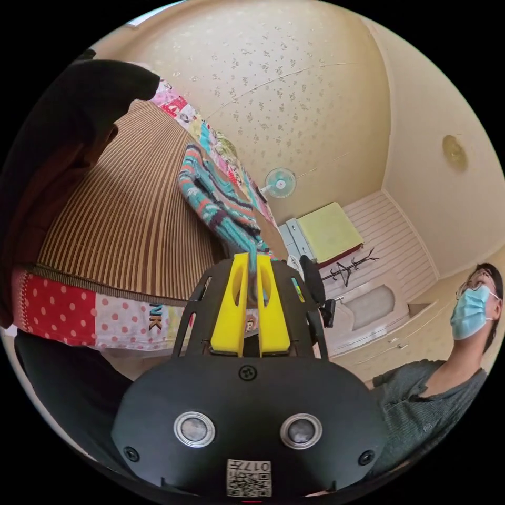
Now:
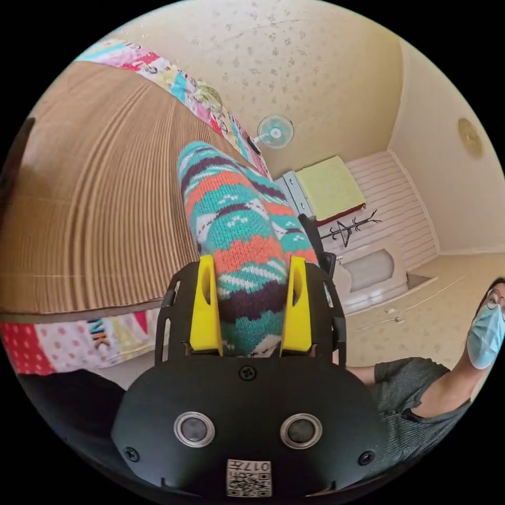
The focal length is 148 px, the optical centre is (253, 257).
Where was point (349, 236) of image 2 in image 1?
[348, 276]
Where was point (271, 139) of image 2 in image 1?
[276, 190]
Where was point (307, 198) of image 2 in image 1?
[309, 243]
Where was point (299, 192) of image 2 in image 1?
[300, 237]
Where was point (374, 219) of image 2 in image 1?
[372, 257]
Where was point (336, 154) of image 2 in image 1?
[334, 200]
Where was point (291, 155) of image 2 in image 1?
[293, 204]
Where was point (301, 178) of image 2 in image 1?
[303, 224]
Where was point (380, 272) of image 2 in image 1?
[381, 308]
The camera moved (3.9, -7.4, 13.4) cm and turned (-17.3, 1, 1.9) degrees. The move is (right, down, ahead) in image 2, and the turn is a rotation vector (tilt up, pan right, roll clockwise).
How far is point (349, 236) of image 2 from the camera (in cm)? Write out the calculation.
In image 1: (348, 276)
Lens distortion: too large to triangulate
Depth by eye ≈ 247.9 cm
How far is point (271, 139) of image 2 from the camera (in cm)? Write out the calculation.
In image 1: (276, 190)
Lens distortion: too large to triangulate
Depth by eye ≈ 139.1 cm
